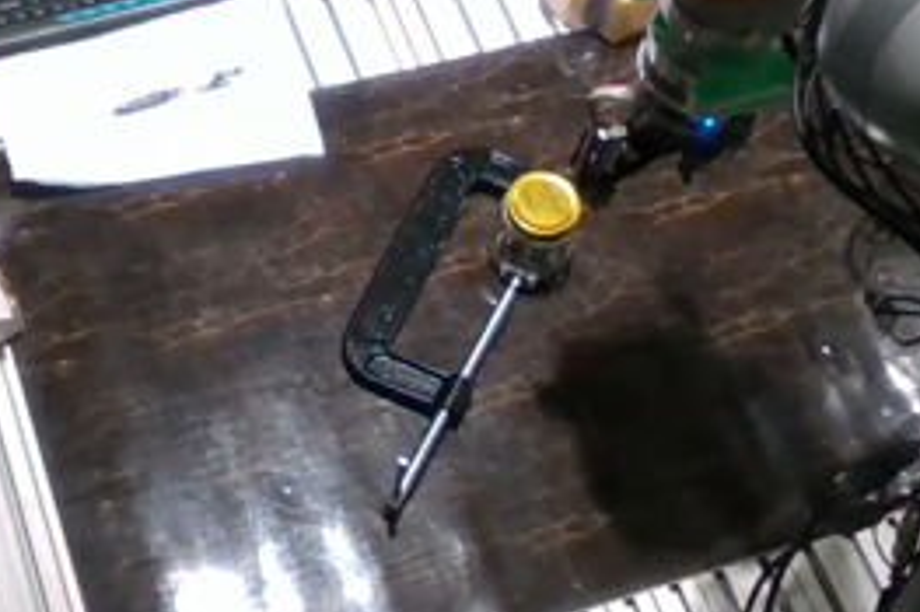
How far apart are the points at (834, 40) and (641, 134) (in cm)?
35.1
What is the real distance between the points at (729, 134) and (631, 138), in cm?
11.3
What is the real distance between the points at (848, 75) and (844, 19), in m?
0.03
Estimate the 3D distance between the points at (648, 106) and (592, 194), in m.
0.12
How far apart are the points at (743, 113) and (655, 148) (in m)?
0.08
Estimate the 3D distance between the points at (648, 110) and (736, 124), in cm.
10.2
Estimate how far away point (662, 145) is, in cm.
124.5
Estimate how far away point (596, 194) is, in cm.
130.5
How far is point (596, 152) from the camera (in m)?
1.24
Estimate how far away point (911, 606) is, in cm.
93.9
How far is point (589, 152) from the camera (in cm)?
125.0
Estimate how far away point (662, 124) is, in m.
1.21
